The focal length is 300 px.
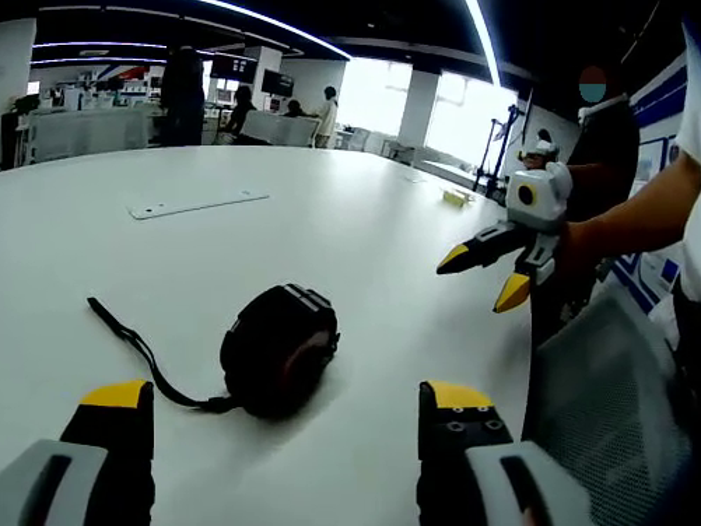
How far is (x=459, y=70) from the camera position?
4734mm

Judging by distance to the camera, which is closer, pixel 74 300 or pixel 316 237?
pixel 74 300

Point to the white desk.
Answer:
[20, 262]

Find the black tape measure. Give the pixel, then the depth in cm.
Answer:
[280,349], 16.8 cm

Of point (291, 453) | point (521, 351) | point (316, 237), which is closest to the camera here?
point (291, 453)

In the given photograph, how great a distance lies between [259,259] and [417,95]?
19.991 ft

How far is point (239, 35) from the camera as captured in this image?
4.673 meters

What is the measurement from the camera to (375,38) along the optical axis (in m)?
4.670

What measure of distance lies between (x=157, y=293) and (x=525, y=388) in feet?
1.401

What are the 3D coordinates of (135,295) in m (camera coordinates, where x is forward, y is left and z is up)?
(0.242, 0.216, -0.036)

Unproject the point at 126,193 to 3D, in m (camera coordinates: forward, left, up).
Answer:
(0.442, 0.427, 0.135)

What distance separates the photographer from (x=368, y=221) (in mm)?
636

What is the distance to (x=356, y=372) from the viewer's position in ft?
0.837

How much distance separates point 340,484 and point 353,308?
0.207 metres

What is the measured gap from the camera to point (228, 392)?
19.3 centimetres

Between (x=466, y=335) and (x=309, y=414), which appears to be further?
(x=466, y=335)

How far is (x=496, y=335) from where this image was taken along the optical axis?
37.2cm

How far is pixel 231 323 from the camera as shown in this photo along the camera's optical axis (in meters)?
0.261

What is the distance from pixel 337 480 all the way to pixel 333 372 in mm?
102
